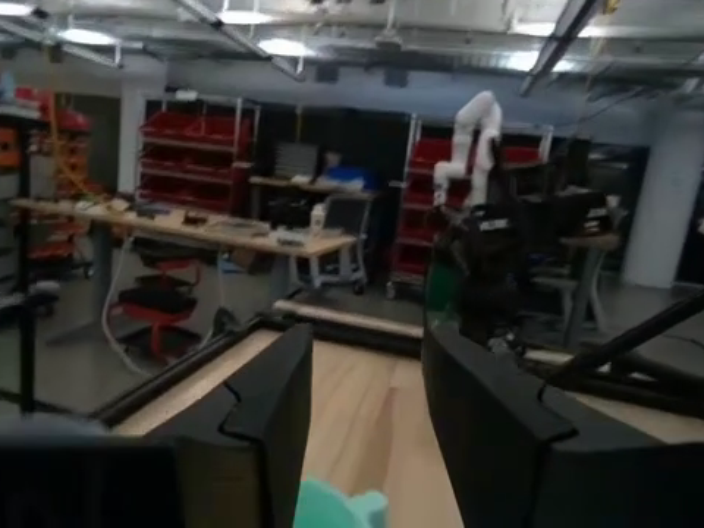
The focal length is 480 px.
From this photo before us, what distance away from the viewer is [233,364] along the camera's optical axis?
0.656 metres

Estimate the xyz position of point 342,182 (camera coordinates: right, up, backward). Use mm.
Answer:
(-92, 731, -4285)

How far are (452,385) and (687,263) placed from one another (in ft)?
18.154

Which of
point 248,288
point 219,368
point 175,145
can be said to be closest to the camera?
point 219,368

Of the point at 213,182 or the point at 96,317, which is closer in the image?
the point at 96,317

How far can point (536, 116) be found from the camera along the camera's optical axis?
4.579m

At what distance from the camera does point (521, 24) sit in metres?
3.936

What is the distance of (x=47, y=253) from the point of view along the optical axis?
3.238m

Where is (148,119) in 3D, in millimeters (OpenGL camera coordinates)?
(-1972, 1400, -4515)

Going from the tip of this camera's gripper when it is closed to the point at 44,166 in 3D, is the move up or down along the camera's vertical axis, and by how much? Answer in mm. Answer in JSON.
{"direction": "up", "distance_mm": 595}

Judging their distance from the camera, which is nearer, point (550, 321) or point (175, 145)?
point (550, 321)

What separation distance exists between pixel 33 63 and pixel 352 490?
240.09 inches

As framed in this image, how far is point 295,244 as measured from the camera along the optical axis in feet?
7.266

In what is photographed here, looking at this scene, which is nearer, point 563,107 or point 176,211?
point 176,211

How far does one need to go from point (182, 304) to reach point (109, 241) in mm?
731

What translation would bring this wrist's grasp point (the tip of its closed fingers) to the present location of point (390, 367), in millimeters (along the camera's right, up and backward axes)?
(52, -136, -610)

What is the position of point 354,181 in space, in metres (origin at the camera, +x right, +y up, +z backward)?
(0.013, 0.745, -4.294)

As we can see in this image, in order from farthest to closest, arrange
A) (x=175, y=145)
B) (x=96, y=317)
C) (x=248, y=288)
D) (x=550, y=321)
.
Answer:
(x=175, y=145)
(x=248, y=288)
(x=96, y=317)
(x=550, y=321)

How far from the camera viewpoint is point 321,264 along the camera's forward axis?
3.495 metres

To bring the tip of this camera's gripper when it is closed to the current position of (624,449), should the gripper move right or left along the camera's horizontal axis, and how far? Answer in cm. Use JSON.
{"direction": "right", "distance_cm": 2.2}

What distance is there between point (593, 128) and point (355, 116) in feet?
7.450

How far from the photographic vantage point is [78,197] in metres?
2.855

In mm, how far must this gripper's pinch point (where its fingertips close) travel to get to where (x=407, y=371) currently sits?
628

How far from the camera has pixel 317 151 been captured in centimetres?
447.3

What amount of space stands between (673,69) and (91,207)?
4.788 m

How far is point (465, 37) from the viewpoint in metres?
4.289

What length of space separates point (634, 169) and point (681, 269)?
1058 millimetres
